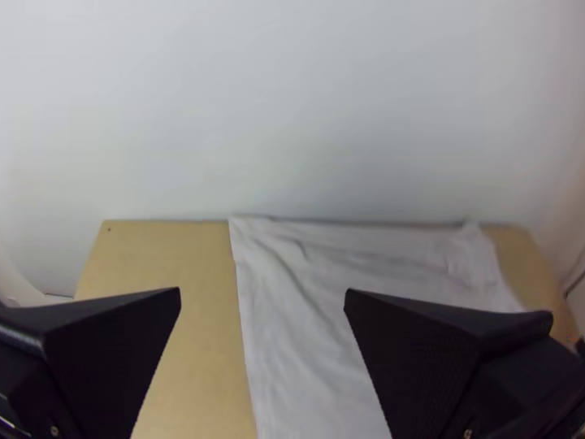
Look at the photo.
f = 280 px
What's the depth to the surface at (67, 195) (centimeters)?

42.9

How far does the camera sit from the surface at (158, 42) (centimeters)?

29.6

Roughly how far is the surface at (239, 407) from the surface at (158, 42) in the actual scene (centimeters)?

50.3

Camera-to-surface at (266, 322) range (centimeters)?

39.4

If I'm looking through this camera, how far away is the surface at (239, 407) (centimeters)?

29.9

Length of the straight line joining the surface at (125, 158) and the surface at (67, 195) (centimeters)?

17.7

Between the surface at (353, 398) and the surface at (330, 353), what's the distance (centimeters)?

7.8

